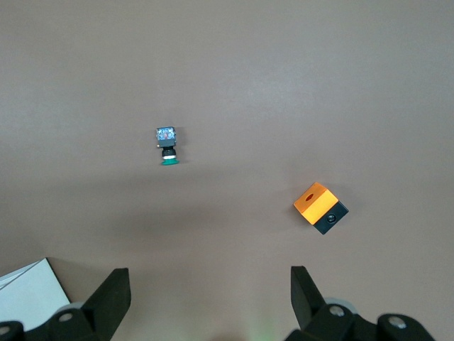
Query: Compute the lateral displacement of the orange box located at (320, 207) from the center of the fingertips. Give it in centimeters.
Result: 19.8 cm to the right.
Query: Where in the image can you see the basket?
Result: The camera can't see the basket from here.
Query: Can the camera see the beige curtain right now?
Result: No.
